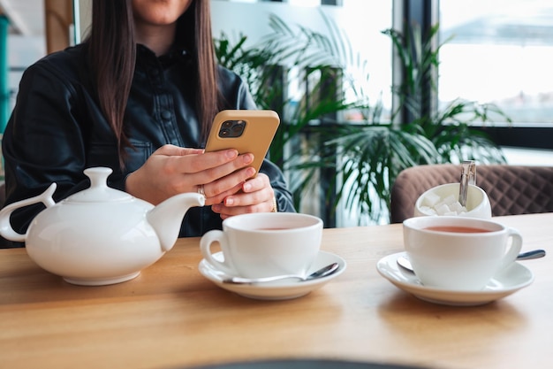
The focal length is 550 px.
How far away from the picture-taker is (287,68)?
8.68ft

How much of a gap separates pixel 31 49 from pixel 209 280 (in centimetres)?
666

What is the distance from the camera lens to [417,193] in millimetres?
1469

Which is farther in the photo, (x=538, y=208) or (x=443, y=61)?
(x=443, y=61)

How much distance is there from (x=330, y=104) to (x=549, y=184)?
3.31 ft

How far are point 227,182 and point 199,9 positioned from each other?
679mm

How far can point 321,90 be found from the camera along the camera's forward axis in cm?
281

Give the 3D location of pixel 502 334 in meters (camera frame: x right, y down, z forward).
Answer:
(0.21, 0.14, 0.52)

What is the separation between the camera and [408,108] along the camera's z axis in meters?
2.83

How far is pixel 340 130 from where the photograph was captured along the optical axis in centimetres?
236

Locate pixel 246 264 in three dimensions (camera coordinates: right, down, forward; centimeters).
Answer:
(-3, 9, 63)

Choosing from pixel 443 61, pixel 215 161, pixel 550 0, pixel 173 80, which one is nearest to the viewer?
pixel 215 161

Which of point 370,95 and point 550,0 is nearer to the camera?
point 550,0

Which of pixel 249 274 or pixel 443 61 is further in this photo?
pixel 443 61

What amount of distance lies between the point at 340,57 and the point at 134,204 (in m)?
2.17

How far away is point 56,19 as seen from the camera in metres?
3.18

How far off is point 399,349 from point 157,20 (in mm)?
1085

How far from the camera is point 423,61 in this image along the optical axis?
2.54 metres

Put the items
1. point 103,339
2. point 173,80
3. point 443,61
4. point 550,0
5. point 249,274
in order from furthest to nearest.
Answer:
1. point 443,61
2. point 550,0
3. point 173,80
4. point 249,274
5. point 103,339

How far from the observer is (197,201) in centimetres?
69

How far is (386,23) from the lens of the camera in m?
3.00

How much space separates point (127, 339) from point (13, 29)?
8079 mm

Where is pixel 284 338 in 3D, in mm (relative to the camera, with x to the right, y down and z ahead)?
(7, 144, 513)
